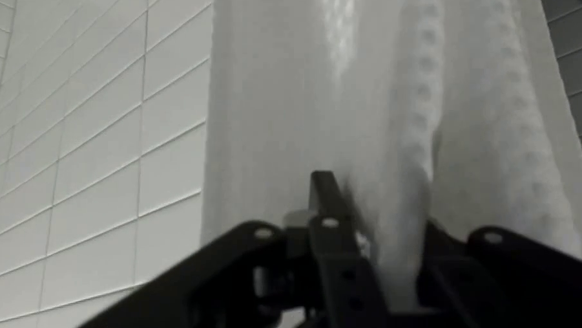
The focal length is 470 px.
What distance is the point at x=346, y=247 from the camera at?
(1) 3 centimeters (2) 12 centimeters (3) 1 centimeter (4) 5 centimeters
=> 2
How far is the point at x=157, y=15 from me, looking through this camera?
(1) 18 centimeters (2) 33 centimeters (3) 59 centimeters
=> 3
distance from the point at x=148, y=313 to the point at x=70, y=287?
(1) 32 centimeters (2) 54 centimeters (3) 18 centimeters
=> 2
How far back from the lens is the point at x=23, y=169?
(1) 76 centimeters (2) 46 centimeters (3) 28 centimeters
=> 1
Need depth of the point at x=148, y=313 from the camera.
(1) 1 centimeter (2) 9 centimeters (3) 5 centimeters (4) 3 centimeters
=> 2
